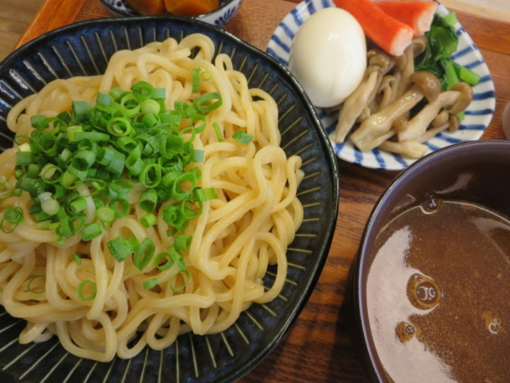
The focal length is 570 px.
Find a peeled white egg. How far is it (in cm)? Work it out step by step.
Location: (329, 56)
Edge pixels: (325, 106), (333, 8)
Span in the image = √((333 - 325)² + (106 - 8)²) = 98 px
True span ≈ 5.2 cm
Depth = focal length · true span / span in the image = 570 · 5.2 / 98 = 30.2 cm
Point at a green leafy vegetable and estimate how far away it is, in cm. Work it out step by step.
Location: (443, 54)
Edge pixels: (434, 15), (452, 85)
Span in the image = √((452 - 434)² + (85 - 15)²) = 72 px
True span ≈ 4.1 cm
Depth = focal length · true span / span in the image = 570 · 4.1 / 72 = 32.5 cm
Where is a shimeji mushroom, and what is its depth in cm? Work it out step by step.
Location: (363, 93)
Edge pixels: (335, 141), (385, 53)
Span in the image = √((385 - 335)² + (141 - 53)²) = 101 px
True span ≈ 5.4 cm
Depth = focal length · true span / span in the image = 570 · 5.4 / 101 = 30.5 cm
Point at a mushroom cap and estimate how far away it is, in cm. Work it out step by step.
Location: (461, 99)
Edge pixels: (454, 113), (467, 83)
Span in the image = √((467 - 454)² + (113 - 83)²) = 33 px
True span ≈ 1.7 cm
Depth = focal length · true span / span in the image = 570 · 1.7 / 33 = 29.4 cm
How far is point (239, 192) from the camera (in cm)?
25.1
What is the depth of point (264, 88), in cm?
27.3
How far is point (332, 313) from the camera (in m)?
0.260
